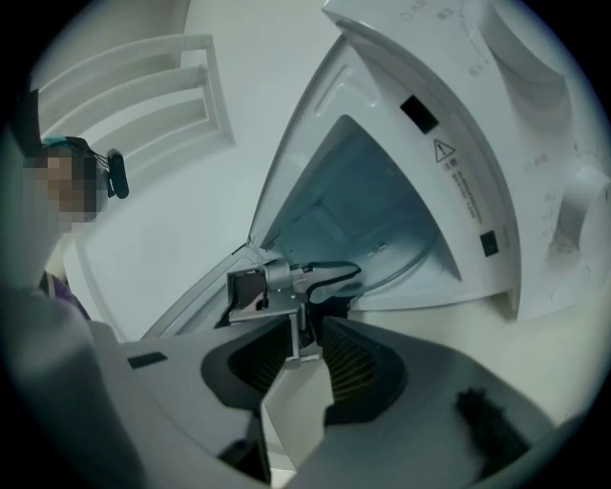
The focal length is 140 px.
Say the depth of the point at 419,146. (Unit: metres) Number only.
0.064

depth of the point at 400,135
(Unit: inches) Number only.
2.6

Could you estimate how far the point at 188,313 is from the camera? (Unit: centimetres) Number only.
19.2

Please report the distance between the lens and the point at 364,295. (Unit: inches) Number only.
8.2

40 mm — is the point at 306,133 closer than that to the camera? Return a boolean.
False

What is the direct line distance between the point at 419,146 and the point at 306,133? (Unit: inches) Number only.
3.2

